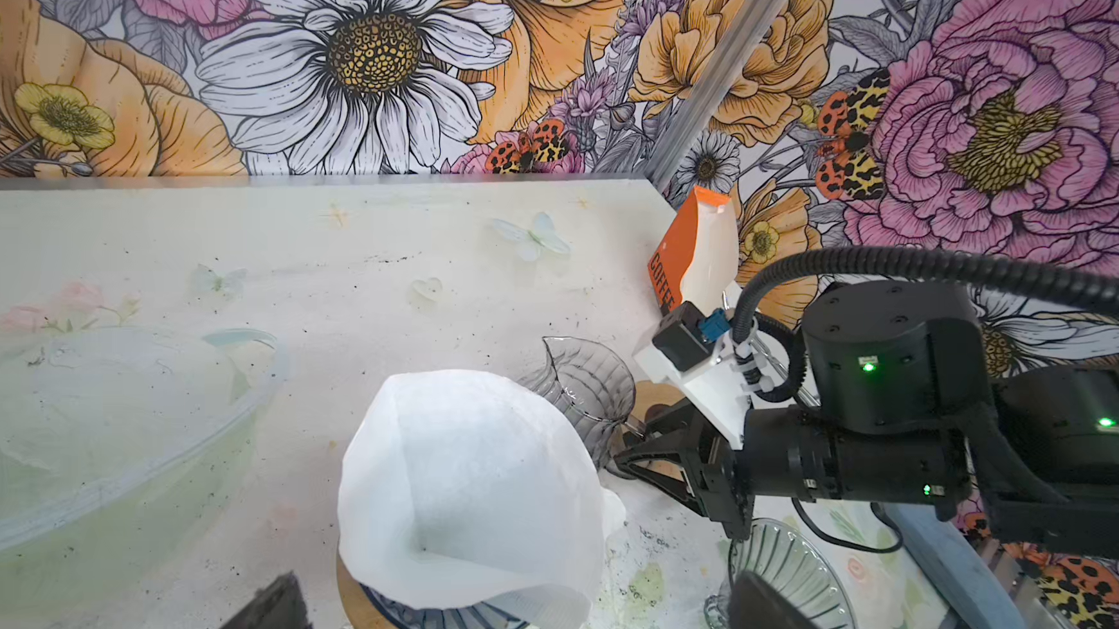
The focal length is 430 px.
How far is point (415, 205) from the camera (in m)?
0.56
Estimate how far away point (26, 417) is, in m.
0.30
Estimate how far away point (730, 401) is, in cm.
29.4
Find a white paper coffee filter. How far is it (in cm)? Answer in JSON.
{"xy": [477, 511], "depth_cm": 22.1}
